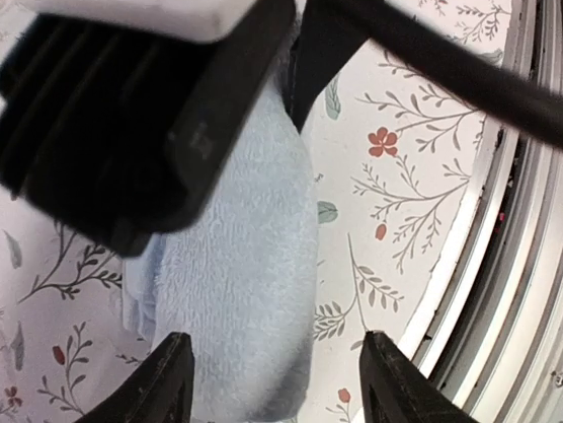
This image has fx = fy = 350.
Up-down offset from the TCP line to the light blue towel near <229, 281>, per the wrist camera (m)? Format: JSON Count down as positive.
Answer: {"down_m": -0.011}
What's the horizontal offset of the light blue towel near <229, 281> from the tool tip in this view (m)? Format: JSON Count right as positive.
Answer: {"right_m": -0.015}
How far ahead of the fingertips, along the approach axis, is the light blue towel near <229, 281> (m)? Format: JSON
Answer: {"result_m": 0.019}
